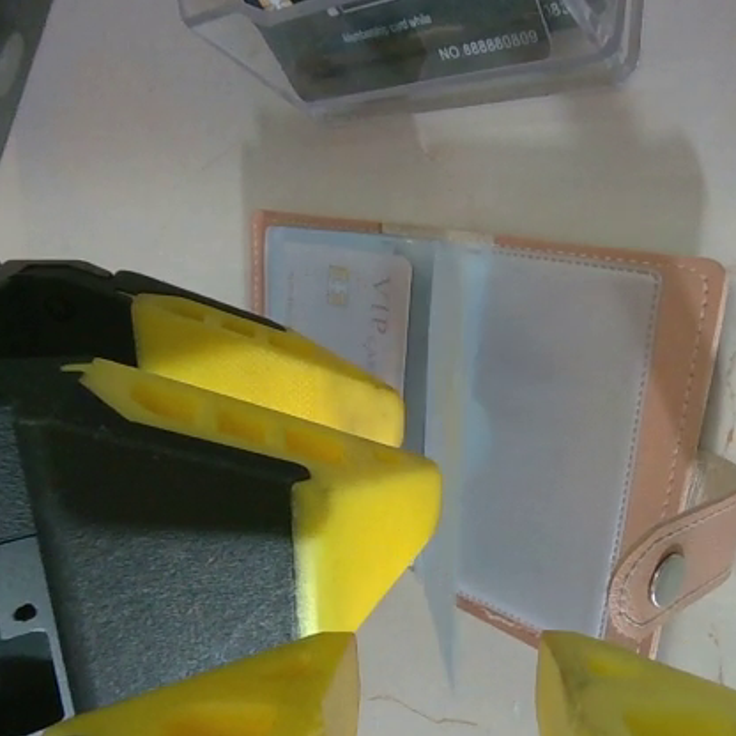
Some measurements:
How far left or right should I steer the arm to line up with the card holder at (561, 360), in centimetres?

About 2.8 cm right.

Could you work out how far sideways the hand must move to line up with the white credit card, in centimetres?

Should be 2.9 cm left.

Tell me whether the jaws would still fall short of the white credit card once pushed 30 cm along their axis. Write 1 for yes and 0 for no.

0

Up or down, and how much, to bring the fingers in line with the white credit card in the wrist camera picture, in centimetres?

Roughly 1.3 cm up.

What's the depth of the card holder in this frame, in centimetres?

Maybe 17.2 cm.

